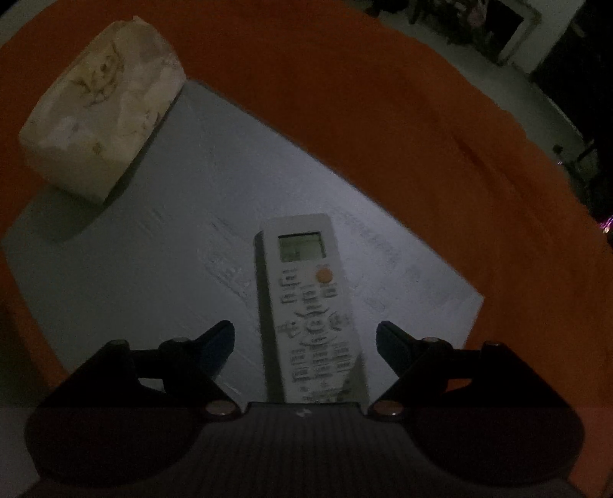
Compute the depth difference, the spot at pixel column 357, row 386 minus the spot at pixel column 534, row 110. -50.9 inches.
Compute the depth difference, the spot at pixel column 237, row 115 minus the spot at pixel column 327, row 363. 2.5 inches.
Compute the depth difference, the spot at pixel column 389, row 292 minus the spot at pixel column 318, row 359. 1.3 inches.
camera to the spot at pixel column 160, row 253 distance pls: 6.6 inches.
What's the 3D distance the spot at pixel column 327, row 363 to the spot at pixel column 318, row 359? 0.2 inches.
